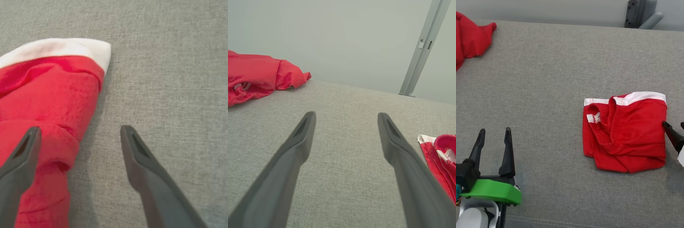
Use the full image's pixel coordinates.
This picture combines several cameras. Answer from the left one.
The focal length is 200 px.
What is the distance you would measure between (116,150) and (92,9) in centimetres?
14.6

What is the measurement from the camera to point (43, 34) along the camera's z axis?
0.202m

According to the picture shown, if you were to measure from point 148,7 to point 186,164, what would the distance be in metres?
0.138

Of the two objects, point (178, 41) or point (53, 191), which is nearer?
point (53, 191)

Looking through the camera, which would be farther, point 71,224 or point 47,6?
point 47,6

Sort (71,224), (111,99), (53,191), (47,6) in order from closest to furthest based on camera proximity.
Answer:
(53,191), (71,224), (111,99), (47,6)

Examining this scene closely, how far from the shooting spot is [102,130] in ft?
0.487

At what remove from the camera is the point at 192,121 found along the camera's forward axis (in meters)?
0.140

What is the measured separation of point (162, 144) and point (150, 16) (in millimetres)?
114

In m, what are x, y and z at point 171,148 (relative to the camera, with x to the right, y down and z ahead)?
(0.036, 0.022, 0.136)

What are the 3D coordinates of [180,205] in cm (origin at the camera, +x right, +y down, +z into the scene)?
(2.1, 3.0, 7.0)

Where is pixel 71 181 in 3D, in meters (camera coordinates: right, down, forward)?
(-0.030, 0.049, 0.139)

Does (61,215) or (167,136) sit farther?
(167,136)

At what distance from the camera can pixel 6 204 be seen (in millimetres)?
62

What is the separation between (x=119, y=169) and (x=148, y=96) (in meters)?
0.057

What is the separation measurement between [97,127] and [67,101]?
35 millimetres

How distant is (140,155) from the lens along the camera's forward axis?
9.0 cm

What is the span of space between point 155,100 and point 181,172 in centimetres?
5.0

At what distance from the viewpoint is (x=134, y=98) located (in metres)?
0.153

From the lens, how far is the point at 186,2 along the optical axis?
180 mm

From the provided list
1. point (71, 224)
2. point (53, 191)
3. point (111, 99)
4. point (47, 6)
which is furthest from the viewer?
point (47, 6)

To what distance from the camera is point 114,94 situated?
0.158 meters

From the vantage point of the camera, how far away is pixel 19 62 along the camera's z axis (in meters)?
0.139
